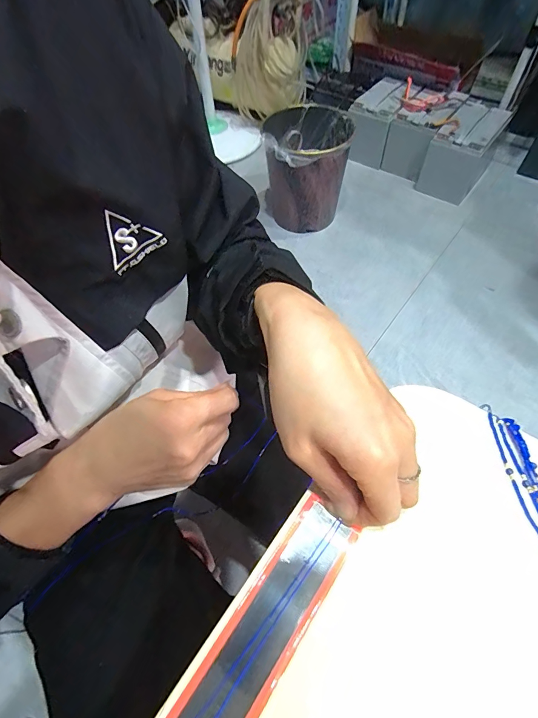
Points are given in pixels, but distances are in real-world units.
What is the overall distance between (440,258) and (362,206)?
296 mm

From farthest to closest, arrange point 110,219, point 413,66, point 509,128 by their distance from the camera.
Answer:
point 509,128, point 413,66, point 110,219

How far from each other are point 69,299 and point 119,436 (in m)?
0.093

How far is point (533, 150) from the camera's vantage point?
1179 millimetres

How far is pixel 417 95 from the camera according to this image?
3.803 feet

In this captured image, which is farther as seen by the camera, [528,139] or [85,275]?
[528,139]

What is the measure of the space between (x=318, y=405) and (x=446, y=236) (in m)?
1.065

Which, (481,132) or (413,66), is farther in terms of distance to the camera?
(413,66)

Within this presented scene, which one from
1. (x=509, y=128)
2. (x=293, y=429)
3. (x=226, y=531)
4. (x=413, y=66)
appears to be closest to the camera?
(x=293, y=429)

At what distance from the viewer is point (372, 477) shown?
0.560 ft

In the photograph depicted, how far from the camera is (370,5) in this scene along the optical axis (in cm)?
139.4

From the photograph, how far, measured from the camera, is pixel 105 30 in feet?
0.585

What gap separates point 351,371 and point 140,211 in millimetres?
156

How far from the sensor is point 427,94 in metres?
1.164

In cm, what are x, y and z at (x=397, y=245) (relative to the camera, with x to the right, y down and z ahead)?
(37.5, -33.2, 106.8)

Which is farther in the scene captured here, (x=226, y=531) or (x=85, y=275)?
(x=226, y=531)

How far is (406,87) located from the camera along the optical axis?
1.196m

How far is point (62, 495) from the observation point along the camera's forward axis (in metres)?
0.252

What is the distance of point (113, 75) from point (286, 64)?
1394mm

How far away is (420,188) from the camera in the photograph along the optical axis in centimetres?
119.4

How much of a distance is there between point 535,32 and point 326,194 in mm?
735

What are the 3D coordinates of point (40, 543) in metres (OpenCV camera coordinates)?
(-0.159, 0.129, 0.255)

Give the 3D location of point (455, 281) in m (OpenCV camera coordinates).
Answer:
(0.499, -0.208, 0.975)
